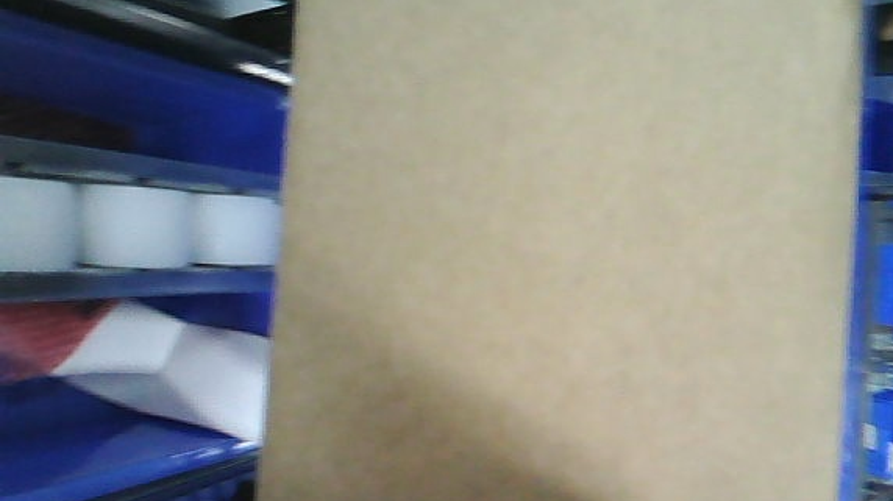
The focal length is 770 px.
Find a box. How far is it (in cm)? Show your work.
Position in the image: (562, 348)
Endpoints: (273, 330), (842, 363)
Size in the image = √((842 − 273)² + (363 − 330)²) = 570 px
Real size ≈ 5.9 cm
Depth = focal length × real size ÷ size in the image = 770 × 5.9 ÷ 570 = 8.0 cm
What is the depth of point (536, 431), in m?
0.076
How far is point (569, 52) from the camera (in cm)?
7.6
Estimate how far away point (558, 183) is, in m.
0.075
